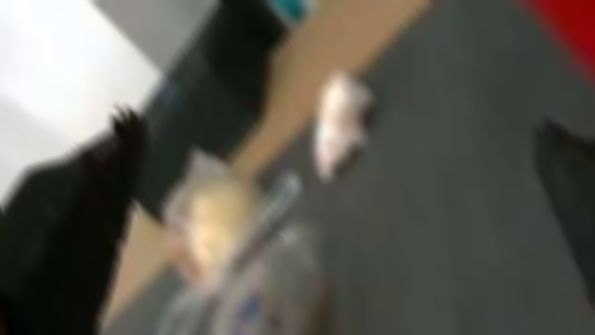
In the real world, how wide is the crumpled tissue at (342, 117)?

Approximately 1.7 inches

